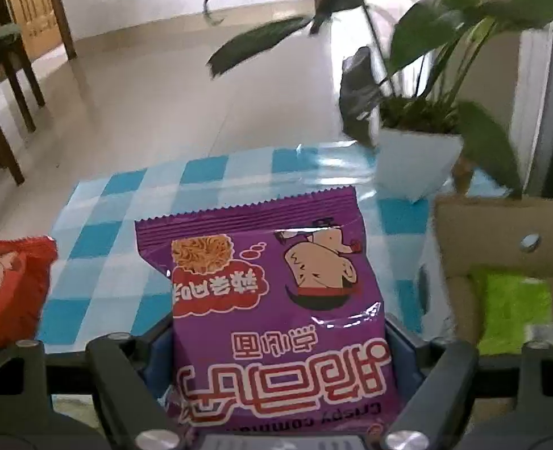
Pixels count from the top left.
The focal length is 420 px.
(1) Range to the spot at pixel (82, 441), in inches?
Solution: 2.1 inches
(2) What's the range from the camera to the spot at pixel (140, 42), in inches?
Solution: 96.7 inches
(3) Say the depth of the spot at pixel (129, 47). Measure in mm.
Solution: 2397 millimeters
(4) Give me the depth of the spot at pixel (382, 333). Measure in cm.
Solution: 11.6 centimeters
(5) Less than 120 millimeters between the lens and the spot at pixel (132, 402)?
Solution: yep
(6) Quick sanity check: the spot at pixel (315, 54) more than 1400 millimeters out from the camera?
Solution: yep
